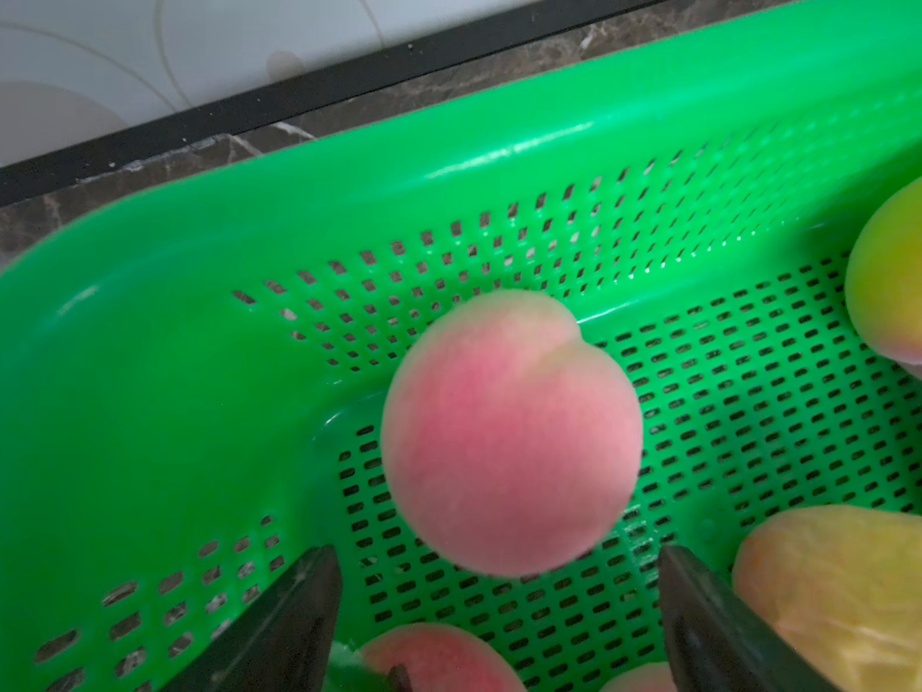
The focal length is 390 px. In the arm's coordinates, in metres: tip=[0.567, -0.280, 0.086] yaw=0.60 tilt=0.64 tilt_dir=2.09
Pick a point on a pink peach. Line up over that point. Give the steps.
Pink peach: at (448, 661)
Spot straight below the gripper: (487, 505)
Error right in the picture ≈ -0.013 m
Error up in the picture ≈ -0.031 m
Picture right, in the arm's axes = (cos(yaw), sin(yaw)) = (cos(0.60), sin(0.60)) = (0.825, 0.565)
Picture up, in the arm's axes = (-sin(yaw), cos(yaw)) = (-0.565, 0.825)
Move = error right * picture right + error up * picture up = -0.013 * (0.825, 0.565) + (-0.031) * (-0.565, 0.825) = (0.007, -0.033) m
Goal = tip + move = (0.567, -0.280) + (0.007, -0.033) = (0.574, -0.313) m
Length of the move = sqrt(0.007^2 + (-0.033)^2) = 0.034 m
Lined up already (within 0.02 m)? 0.034 >= 0.02, so no
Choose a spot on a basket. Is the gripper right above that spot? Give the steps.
Basket: at (175, 358)
Spot straight below the gripper: (487, 505)
Error right in the picture ≈ -0.074 m
Error up in the picture ≈ 0.046 m
Picture right, in the arm's axes = (cos(yaw), sin(yaw)) = (cos(0.60), sin(0.60)) = (0.825, 0.565)
Picture up, in the arm's axes = (-sin(yaw), cos(yaw)) = (-0.565, 0.825)
Move = error right * picture right + error up * picture up = -0.074 * (0.825, 0.565) + 0.046 * (-0.565, 0.825) = (-0.087, -0.004) m
Goal = tip + move = (0.567, -0.280) + (-0.087, -0.004) = (0.480, -0.284) m
Length of the move = sqrt((-0.087)^2 + (-0.004)^2) = 0.087 m
Lined up (within 0.02 m)? 0.087 >= 0.02, so no
